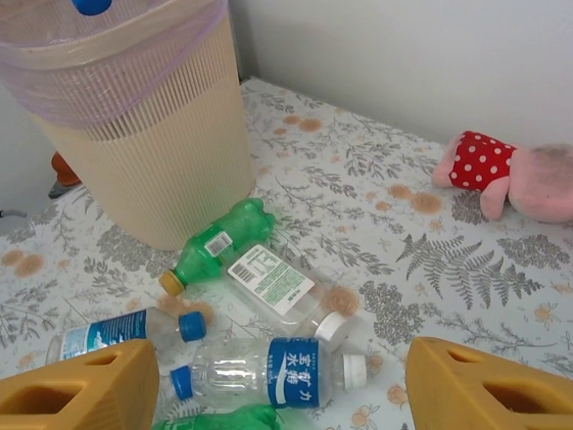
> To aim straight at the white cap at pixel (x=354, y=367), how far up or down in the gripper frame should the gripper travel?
21.7 centimeters down in the tool frame.
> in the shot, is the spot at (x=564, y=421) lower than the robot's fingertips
Yes.
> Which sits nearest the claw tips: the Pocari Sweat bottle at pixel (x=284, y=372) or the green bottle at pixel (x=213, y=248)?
The Pocari Sweat bottle is closer.
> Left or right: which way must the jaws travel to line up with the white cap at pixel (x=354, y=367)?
My answer: right.
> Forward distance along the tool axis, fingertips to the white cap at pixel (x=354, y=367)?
19.7 centimeters more.
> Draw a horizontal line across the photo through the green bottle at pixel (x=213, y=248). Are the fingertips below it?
Yes.
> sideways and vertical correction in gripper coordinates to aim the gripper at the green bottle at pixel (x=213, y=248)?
You'd move 7.9 centimeters left and 17.7 centimeters down.
